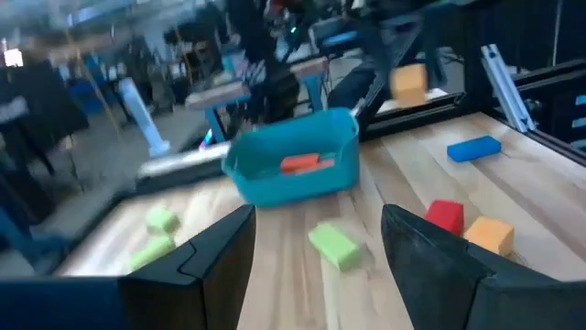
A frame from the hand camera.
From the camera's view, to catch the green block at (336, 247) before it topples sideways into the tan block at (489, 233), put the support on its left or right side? right
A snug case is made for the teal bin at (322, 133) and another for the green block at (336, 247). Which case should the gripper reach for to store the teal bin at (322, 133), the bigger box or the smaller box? the bigger box
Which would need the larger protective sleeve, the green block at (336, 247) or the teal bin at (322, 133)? the teal bin
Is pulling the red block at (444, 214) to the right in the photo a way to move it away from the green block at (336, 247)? yes
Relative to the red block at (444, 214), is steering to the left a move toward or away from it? away from
